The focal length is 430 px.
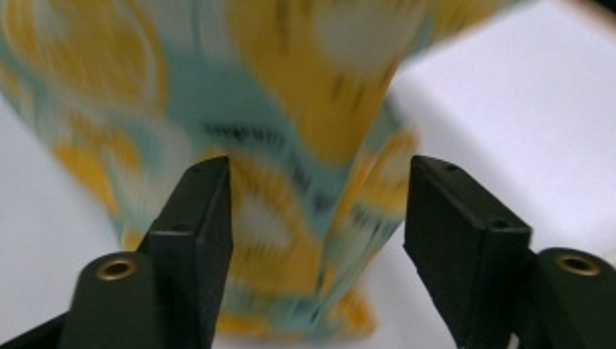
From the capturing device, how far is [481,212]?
0.077m

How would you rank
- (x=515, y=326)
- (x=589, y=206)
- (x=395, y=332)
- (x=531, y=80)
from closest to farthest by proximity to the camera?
(x=515, y=326)
(x=395, y=332)
(x=589, y=206)
(x=531, y=80)

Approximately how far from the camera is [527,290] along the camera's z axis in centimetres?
7.3

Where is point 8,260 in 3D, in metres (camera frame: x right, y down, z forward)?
(-0.130, 0.037, 0.181)

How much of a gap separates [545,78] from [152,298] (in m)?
0.346

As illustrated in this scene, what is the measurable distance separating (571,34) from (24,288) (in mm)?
437

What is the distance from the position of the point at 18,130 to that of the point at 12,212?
0.057 m

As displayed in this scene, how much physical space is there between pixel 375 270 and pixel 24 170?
0.597ft

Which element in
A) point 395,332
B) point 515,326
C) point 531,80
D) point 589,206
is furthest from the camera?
point 531,80

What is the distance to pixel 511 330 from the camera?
7.9cm

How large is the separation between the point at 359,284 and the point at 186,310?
0.131 m

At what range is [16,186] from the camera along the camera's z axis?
0.207 m

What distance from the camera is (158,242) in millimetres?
70

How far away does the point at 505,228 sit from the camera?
2.92 inches

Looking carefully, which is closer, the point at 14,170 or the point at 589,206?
the point at 14,170

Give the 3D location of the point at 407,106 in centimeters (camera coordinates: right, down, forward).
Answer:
(6.4, -4.4, 28.2)

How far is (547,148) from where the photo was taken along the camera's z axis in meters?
0.277

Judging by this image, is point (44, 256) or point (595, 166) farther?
point (595, 166)

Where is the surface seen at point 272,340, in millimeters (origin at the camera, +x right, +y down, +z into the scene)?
(-15, 66, 175)

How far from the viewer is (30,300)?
170 millimetres

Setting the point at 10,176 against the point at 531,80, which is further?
the point at 531,80

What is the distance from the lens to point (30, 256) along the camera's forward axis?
184 mm

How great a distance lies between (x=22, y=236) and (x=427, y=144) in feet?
0.713
